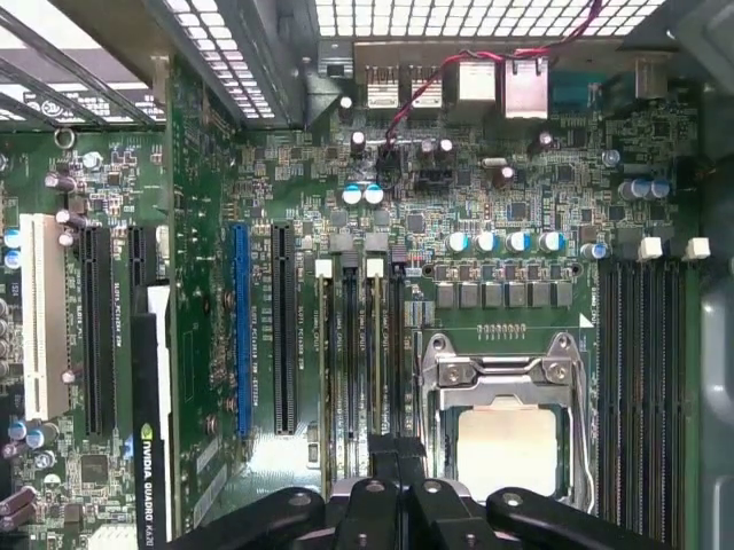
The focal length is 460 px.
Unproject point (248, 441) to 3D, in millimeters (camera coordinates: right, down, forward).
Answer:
(-52, 71, 201)

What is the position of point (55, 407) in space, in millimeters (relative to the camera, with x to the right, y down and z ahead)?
(-131, 53, 190)

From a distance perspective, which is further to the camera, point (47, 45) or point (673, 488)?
point (673, 488)

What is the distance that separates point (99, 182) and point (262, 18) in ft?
0.40

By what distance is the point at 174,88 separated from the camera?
0.13 metres

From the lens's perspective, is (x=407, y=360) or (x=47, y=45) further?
(x=407, y=360)

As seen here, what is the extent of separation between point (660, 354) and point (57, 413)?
263 millimetres

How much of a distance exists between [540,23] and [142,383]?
173 mm

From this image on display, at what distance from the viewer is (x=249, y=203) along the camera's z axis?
0.656 ft

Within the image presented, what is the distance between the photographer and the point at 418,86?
0.608 ft

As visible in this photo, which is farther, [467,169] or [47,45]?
[467,169]

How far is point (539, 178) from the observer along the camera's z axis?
0.660 feet

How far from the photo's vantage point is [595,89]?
0.644 ft

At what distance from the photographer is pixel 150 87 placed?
0.15 metres

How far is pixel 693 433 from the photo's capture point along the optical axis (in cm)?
20.3

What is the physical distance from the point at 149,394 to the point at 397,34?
14.6cm

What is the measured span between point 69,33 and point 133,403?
10.4 cm

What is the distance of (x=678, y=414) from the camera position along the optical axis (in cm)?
20.0

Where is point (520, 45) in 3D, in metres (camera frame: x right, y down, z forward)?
(0.058, -0.088, 0.168)

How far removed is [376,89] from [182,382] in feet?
0.43

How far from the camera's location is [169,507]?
0.13m
